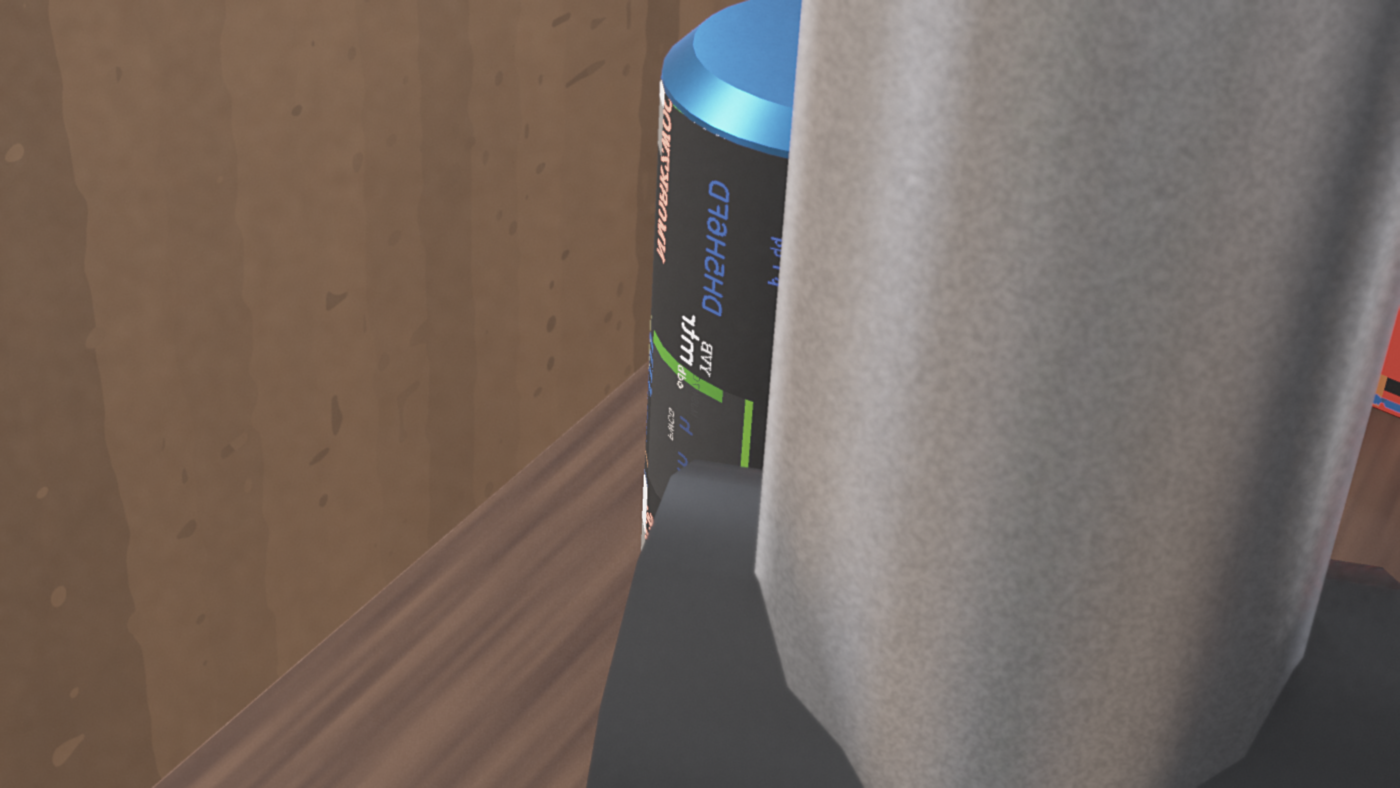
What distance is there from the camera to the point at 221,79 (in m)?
0.74

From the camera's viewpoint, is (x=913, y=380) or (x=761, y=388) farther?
(x=761, y=388)

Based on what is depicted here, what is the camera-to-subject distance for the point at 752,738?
16.8cm

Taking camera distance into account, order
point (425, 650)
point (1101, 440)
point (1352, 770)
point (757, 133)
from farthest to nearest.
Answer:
point (425, 650) > point (757, 133) > point (1352, 770) > point (1101, 440)

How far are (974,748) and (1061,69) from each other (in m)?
0.06

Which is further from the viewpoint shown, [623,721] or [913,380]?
[623,721]

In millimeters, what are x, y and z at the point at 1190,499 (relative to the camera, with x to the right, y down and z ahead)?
(37, 8, 145)

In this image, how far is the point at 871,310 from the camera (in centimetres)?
14.7

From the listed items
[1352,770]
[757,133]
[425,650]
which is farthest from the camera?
[425,650]

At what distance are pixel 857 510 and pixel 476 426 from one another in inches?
33.37

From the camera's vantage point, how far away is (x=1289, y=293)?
137mm

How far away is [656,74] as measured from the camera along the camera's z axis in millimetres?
1055

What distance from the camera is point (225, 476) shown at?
2.671 ft

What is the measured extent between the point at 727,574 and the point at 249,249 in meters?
0.64

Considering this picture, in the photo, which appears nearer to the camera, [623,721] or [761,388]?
[623,721]

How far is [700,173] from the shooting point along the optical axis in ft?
0.83

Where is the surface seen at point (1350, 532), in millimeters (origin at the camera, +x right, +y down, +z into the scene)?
(136, 29, 404)

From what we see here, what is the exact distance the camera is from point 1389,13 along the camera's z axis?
128mm

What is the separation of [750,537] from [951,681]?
3.2 centimetres

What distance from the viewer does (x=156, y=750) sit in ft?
2.72

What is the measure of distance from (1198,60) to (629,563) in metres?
0.27

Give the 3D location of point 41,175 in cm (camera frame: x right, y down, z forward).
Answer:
(-22.8, -7.6, 66.8)

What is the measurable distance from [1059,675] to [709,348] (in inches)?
4.58
